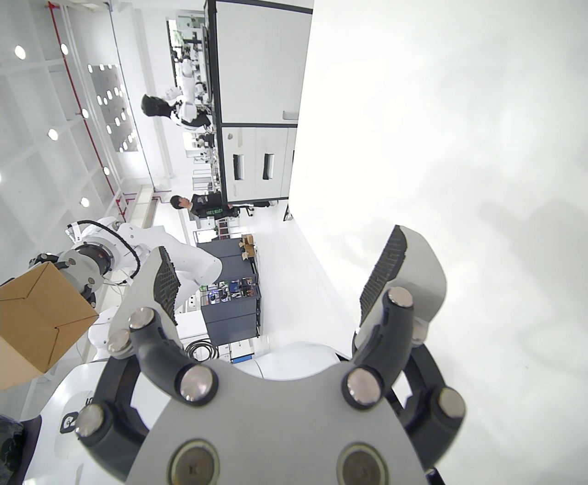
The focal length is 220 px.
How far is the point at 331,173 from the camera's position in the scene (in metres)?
0.497

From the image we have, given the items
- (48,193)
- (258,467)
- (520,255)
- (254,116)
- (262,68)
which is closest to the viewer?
(258,467)

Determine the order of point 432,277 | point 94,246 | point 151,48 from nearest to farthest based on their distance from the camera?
point 432,277 → point 94,246 → point 151,48

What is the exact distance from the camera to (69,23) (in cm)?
392.3

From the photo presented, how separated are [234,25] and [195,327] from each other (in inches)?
193.61

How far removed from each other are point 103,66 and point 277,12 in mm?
6402

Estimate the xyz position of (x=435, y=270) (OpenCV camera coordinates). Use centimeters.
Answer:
(5.7, 1.3, 8.0)

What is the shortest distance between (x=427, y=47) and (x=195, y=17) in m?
6.487

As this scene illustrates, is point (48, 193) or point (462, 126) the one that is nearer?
point (462, 126)

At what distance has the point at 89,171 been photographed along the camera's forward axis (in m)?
4.943

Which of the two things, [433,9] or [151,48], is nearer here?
[433,9]

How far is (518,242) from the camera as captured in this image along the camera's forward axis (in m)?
0.186

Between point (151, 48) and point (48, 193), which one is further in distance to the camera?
point (151, 48)

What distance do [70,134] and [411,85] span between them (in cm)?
650.3

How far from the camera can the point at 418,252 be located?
0.272ft

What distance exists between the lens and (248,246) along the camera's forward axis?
413.1 cm

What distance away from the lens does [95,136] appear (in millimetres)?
5027

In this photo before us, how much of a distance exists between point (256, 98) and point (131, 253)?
2.158 feet

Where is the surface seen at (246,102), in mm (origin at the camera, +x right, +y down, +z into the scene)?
(-135, -476, 779)

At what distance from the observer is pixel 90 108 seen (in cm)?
479.8

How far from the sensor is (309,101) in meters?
0.538

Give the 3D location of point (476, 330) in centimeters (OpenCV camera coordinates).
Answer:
(21.8, 10.8, 23.1)

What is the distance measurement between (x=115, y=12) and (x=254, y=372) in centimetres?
700.3
